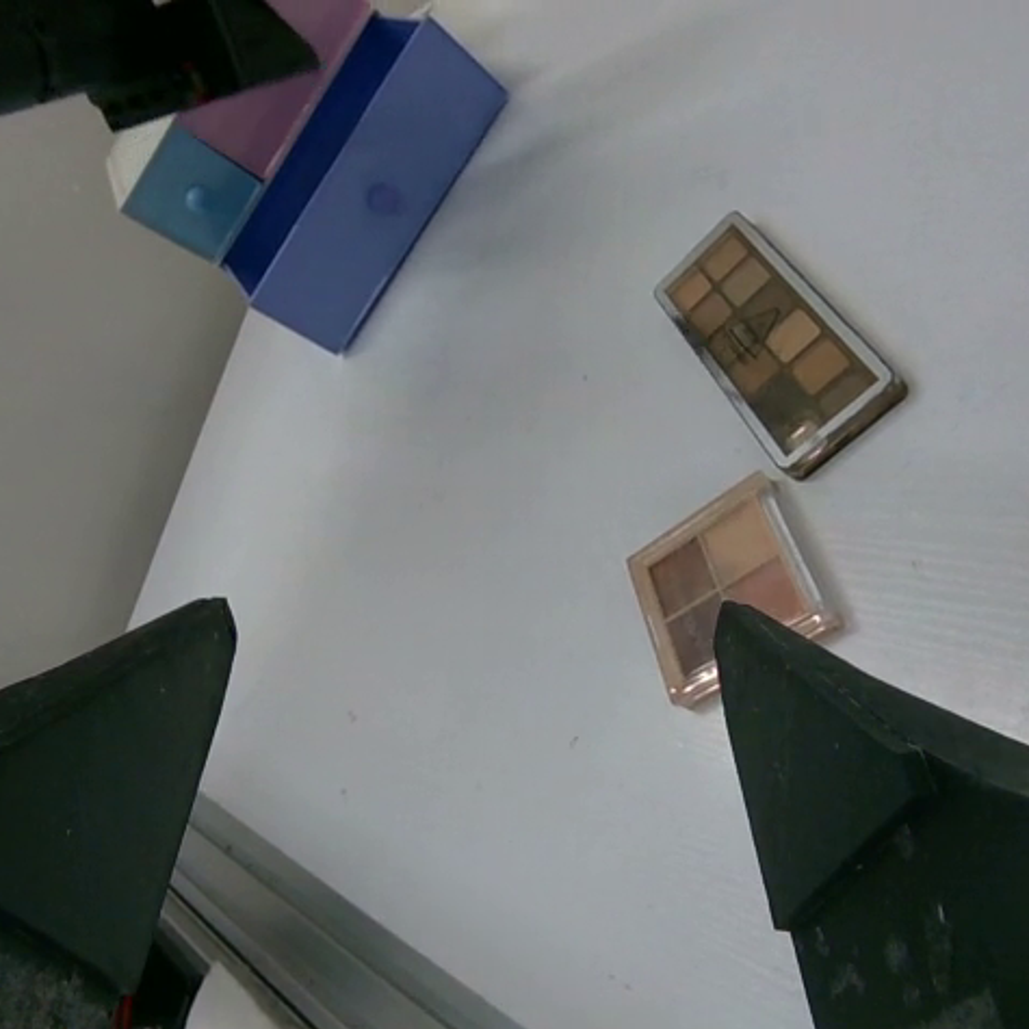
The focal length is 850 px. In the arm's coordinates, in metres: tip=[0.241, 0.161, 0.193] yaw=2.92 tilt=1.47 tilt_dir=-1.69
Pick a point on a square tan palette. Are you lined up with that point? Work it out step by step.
Square tan palette: at (735, 553)
Going straight down, the gripper lands at: (909, 798)
Error right in the picture ≈ -0.038 m
Error up in the picture ≈ 0.095 m
Picture right, in the arm's axes = (cos(yaw), sin(yaw)) = (cos(2.92), sin(2.92)) = (-0.976, 0.220)
Picture up, in the arm's axes = (-sin(yaw), cos(yaw)) = (-0.220, -0.976)
Move = error right · picture right + error up · picture up = -0.038 · (-0.976, 0.220) + 0.095 · (-0.220, -0.976) = (0.016, -0.101) m
Target = tip + move = (0.241, 0.161) + (0.016, -0.101) = (0.257, 0.060) m
Distance to move = √(0.016² + (-0.101)²) = 0.102 m
Lined up (within 0.02 m)? 0.102 ≥ 0.02, so no
